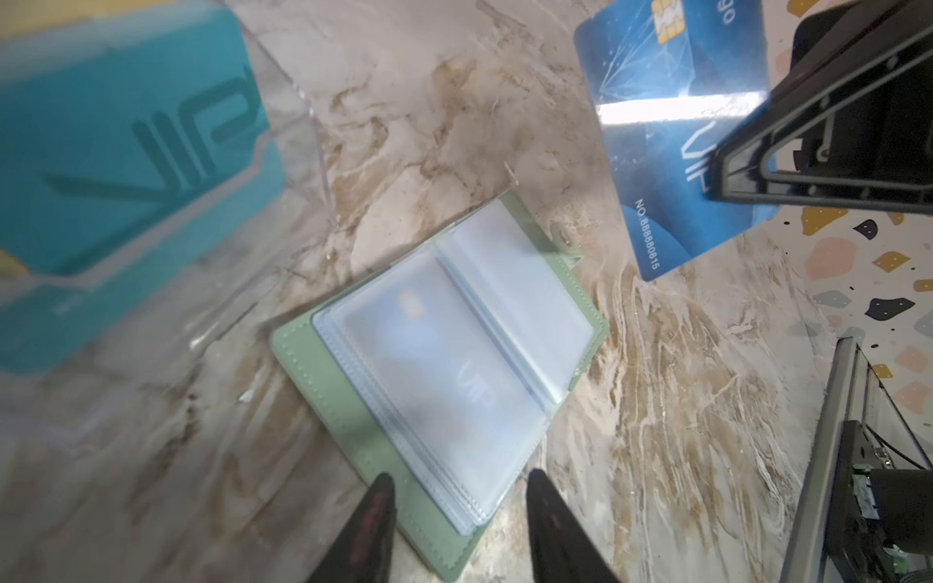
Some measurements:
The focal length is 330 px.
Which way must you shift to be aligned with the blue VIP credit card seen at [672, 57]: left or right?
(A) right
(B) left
A
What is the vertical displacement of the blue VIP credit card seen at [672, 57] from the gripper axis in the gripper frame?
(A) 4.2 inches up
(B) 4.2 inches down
A
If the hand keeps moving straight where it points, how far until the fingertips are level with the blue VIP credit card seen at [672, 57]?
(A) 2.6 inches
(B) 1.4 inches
A
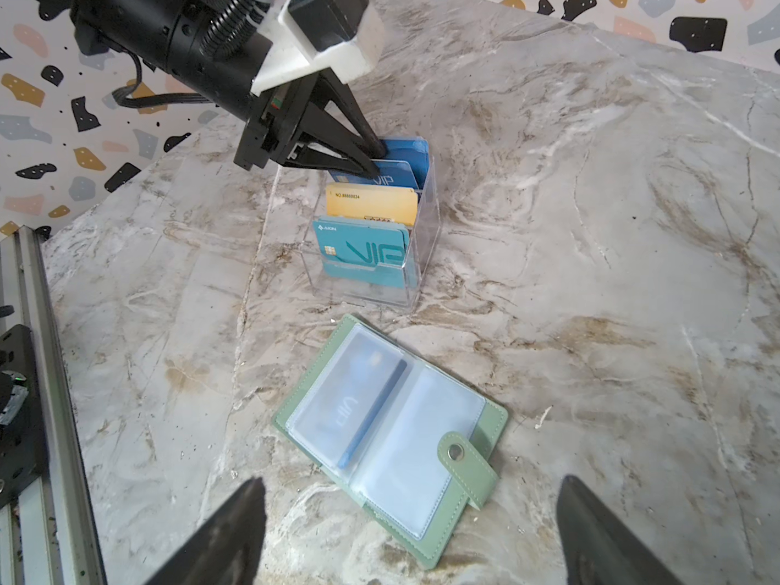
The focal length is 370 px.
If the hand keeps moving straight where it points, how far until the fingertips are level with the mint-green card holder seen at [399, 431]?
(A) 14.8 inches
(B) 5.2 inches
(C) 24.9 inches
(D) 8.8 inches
B
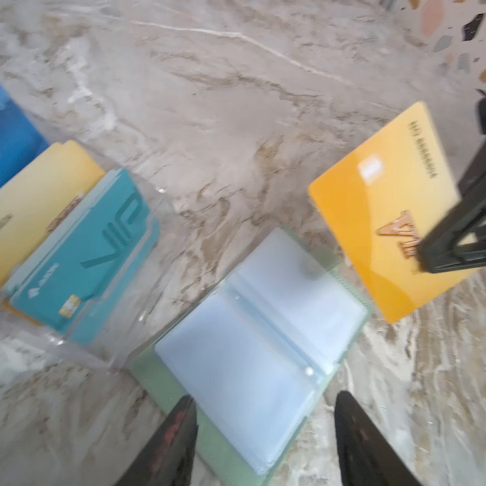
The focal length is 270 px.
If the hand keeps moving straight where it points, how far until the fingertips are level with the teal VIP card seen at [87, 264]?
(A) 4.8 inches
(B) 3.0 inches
B
